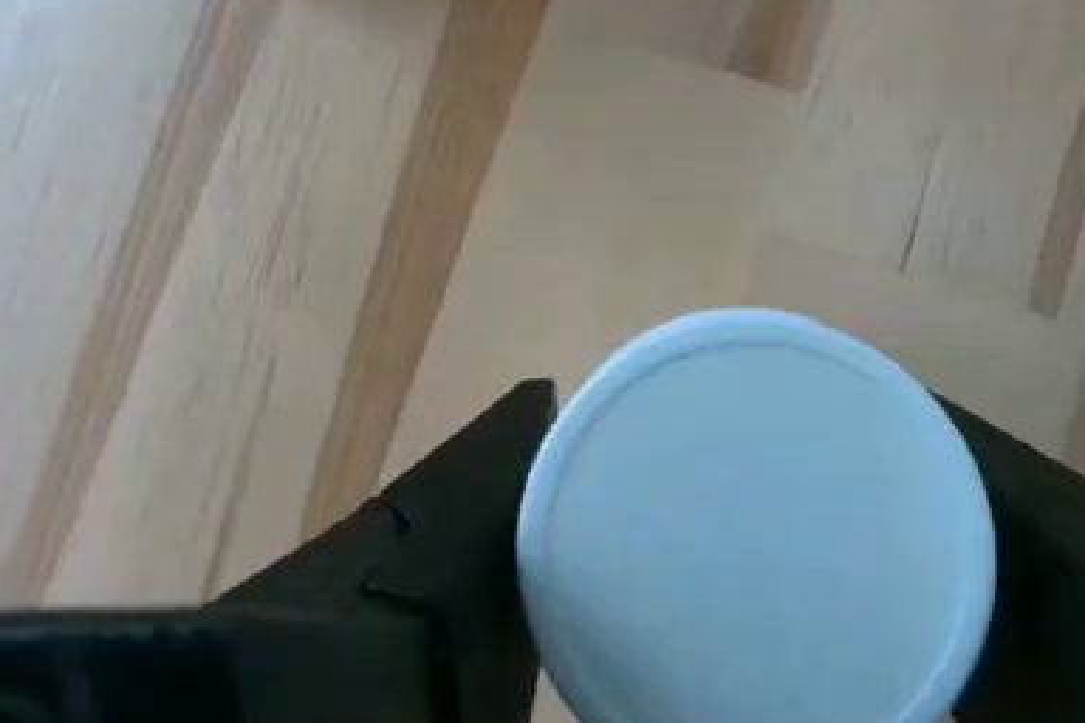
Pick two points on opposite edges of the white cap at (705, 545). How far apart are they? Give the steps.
Actual size ≈ 3.5 cm
Edge pixels: (518, 545), (993, 545)
Apparent size = 993 − 518 = 475 px
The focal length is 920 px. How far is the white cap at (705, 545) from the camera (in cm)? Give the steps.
Depth = focal length × actual size / apparent size = 920 × 3.5 / 475 = 6.8 cm
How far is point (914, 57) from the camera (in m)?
0.14
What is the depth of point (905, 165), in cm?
13.7
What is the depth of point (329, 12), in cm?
14.7
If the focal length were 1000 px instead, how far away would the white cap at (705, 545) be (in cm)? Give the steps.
Depth = focal length × actual size / apparent size = 1000 × 3.5 / 475 = 7.4 cm
